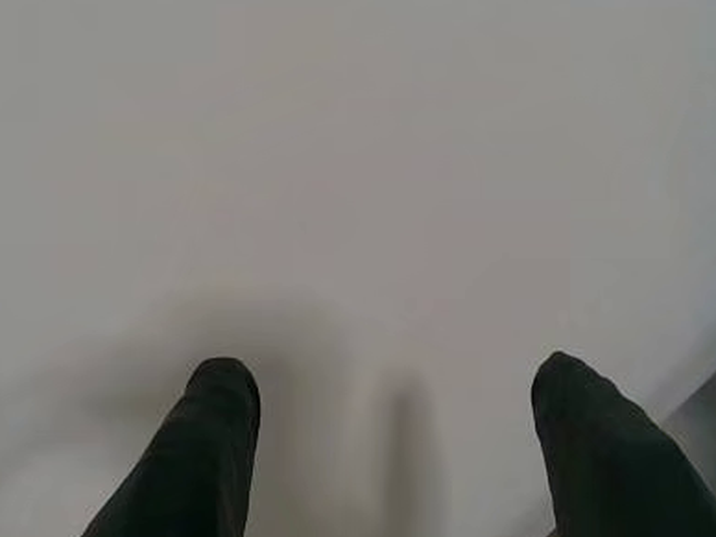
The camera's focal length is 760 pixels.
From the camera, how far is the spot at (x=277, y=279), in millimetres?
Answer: approx. 204 mm
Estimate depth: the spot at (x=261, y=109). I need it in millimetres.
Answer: approx. 213 mm
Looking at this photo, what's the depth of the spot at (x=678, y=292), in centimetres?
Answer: approx. 19 cm
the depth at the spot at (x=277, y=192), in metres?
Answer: approx. 0.21 m
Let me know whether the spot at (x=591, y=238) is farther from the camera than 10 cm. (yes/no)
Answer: yes
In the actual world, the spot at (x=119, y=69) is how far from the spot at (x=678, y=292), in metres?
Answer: approx. 0.17 m
